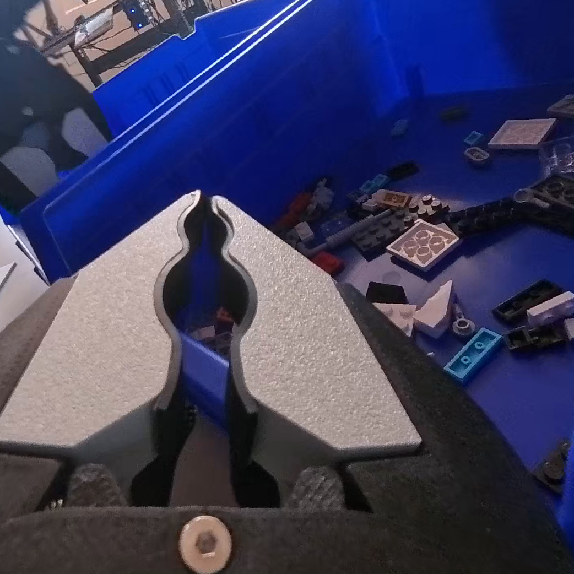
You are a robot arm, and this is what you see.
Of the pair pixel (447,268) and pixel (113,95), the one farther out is pixel (113,95).
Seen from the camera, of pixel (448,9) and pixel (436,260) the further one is pixel (448,9).
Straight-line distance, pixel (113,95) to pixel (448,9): 29.9 cm.
